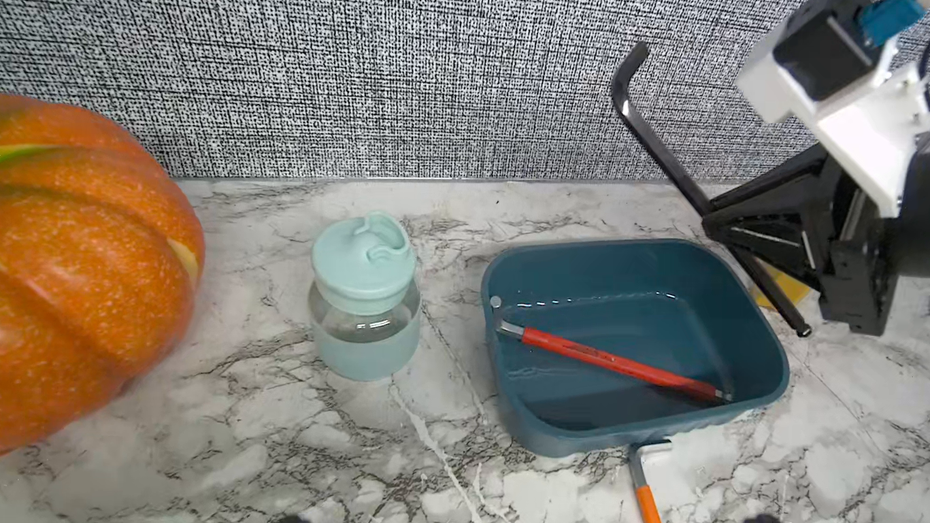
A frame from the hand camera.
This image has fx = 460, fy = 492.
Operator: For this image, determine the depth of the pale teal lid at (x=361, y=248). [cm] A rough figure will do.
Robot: 29 cm
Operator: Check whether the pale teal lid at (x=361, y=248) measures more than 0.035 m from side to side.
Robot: yes
